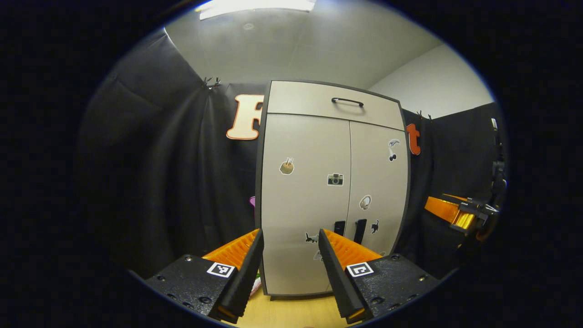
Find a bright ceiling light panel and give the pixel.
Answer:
(257, 5)

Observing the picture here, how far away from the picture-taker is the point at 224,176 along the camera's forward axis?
744 mm

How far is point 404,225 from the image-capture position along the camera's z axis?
0.518 meters

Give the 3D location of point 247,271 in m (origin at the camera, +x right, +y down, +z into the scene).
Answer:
(-0.030, 0.080, 0.071)

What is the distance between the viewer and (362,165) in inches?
15.74

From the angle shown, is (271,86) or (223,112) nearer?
(271,86)

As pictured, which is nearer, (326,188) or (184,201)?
(326,188)

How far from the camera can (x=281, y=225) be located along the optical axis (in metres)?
0.370

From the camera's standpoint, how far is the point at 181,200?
50.3 cm

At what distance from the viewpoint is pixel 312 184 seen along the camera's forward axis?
384 mm

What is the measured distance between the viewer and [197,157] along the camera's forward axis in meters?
0.663

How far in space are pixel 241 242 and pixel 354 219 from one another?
0.372 meters

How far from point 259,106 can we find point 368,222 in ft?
2.672

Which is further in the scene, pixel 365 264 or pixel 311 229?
pixel 311 229

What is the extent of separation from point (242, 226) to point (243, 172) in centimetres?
36.2

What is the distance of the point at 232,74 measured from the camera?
31.33 inches

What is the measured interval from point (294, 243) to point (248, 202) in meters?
0.463

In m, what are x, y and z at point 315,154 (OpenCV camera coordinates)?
(0.064, -0.040, 0.394)

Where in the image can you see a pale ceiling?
(319, 45)
